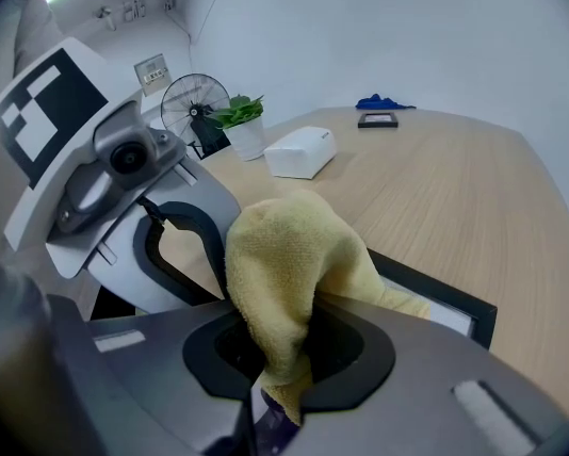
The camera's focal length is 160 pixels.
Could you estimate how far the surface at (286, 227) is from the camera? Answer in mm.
81 mm

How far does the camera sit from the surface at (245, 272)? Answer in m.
0.077 m

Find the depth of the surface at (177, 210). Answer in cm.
8.3 cm

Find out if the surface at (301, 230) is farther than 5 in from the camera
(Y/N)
N

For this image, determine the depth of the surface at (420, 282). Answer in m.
0.093 m

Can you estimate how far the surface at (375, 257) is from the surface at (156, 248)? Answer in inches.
6.0 in

